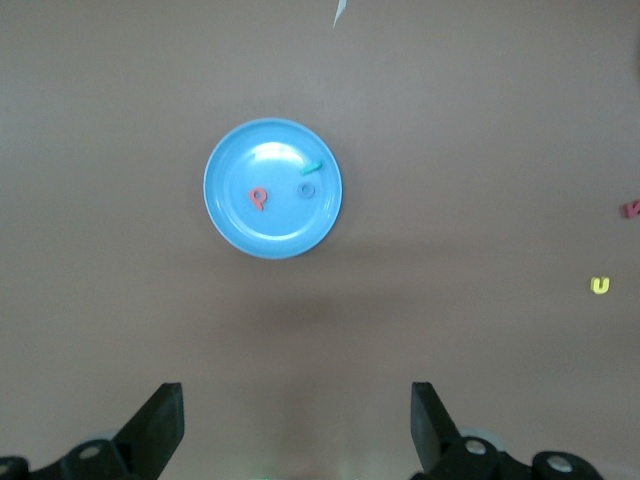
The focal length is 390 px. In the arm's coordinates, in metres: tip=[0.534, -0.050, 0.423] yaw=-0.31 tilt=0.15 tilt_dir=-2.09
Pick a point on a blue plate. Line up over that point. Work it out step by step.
Blue plate: at (272, 174)
Where the gripper would land: (324, 221)
Gap right in the image ≈ -0.073 m
Gap up in the image ≈ 0.068 m
Image right, in the arm's axes = (cos(yaw), sin(yaw)) = (cos(-0.31), sin(-0.31)) = (0.952, -0.305)
Image up, in the arm's axes = (-sin(yaw), cos(yaw)) = (0.305, 0.952)
Move = gap right · image right + gap up · image up = -0.073 · (0.952, -0.305) + 0.068 · (0.305, 0.952) = (-0.049, 0.087) m
Target = tip + move = (0.534, -0.050) + (-0.049, 0.087) = (0.485, 0.037) m
Length of the move = √((-0.049)² + 0.087²) = 0.100 m
Lined up before the move (within 0.02 m)? 0.100 ≥ 0.02, so no
